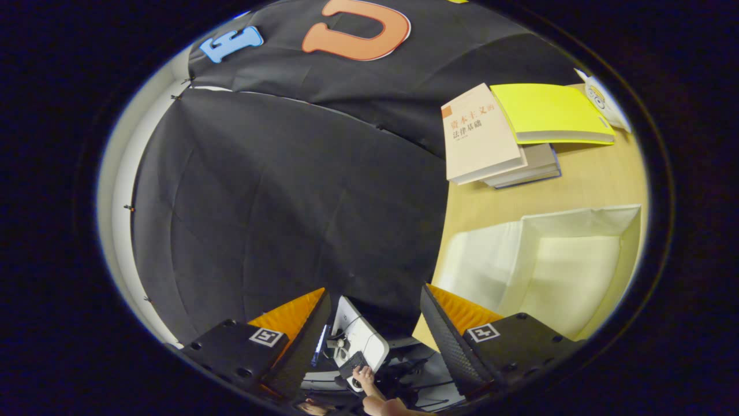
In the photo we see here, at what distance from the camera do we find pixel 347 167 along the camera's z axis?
0.69 m

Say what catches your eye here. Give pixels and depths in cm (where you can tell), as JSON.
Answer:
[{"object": "yellow book", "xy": [548, 112]}, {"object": "storage box", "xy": [554, 260]}, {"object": "wooden worktop", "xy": [491, 202], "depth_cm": 39.9}]

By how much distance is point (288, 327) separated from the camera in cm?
7.4

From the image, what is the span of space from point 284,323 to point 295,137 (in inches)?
27.48

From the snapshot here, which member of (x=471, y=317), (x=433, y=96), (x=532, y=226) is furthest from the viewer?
(x=433, y=96)

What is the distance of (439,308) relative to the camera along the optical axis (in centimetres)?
10.0

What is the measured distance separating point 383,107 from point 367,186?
1.199 ft

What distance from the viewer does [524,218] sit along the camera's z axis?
298mm

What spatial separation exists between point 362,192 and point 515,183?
547 mm

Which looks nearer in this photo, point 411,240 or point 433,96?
point 433,96

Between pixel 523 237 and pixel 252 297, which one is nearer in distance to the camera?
pixel 523 237

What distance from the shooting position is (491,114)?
27.9 centimetres

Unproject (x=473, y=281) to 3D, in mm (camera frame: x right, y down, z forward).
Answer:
(230, 184, 360)

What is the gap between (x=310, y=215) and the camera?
2.247 ft

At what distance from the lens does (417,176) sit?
0.78m

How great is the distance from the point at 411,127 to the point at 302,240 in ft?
2.20

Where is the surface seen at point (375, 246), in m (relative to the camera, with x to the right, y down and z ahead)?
(0.003, 0.167, 0.795)

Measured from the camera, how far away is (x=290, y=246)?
668mm
